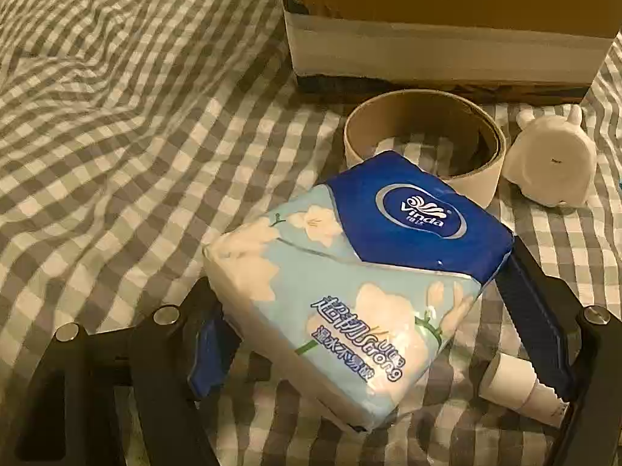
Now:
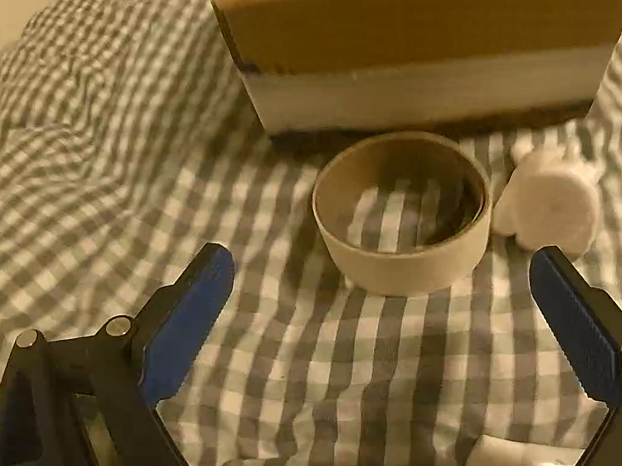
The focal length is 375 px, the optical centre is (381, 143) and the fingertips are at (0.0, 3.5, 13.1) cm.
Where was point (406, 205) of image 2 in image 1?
[423, 152]
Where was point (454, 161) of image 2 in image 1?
[471, 115]
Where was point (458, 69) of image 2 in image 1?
[480, 38]
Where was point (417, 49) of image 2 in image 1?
[454, 15]
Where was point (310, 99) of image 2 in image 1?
[347, 46]
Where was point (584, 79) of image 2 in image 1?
[584, 66]
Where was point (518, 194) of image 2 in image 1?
[528, 145]
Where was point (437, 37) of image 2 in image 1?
[472, 7]
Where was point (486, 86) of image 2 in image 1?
[501, 58]
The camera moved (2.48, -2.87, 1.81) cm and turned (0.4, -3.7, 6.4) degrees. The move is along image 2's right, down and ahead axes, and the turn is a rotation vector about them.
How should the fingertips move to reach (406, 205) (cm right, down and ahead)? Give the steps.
Same point in image 1: (423, 152)
Lens distortion: small
Without the rotation = (423, 152) rotated by (-0.4, 3.7, -6.4) degrees = (449, 149)
Parallax in y = 149 − 205 = -56 px
Pixels from centre = 149 − 143 = 6 px
Depth = (focal length × move down − pixels from centre × move ahead) / parallax = (375 × (-2.87) − 6 × 1.81) / (-56) = (-1076.25 − 10.86) / (-56) = -1087.11 / (-56) = 19.4 cm
Right of the camera = (x − centre x) × depth / focal length = (406 − 381) × 19.4 / 375 = 1.3 cm
Down from the camera = (y − centre y) × depth / focal length = (205 − 143) × 19.4 / 375 = 3.2 cm
Offset = (right, down, depth) − fingertips = (1.3, 3.2, 19.4) − (0.0, 3.5, 13.1) = (1.3, -0.3, 6.3) cm
Between the fingers? no
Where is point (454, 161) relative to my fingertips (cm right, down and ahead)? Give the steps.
Same point in image 1: (471, 115)
Lens distortion: small
Without the rotation = (471, 115) rotated by (-0.4, 3.7, -6.4) degrees = (493, 106)
Parallax in y = 106 − 161 = -55 px
Pixels from centre = 106 − 143 = -37 px
Depth = (focal length × move down − pixels from centre × move ahead) / parallax = (375 × (-2.87) − (-37) × 1.81) / (-55) = (-1076.25 − (-66.97)) / (-55) = -1009.28 / (-55) = 18.4 cm
Right of the camera = (x − centre x) × depth / focal length = (454 − 381) × 18.4 / 375 = 3.6 cm
Down from the camera = (y − centre y) × depth / focal length = (161 − 143) × 18.4 / 375 = 0.9 cm
Offset = (right, down, depth) − fingertips = (3.6, 0.9, 18.4) − (0.0, 3.5, 13.1) = (3.6, -2.6, 5.3) cm
Between the fingers? no
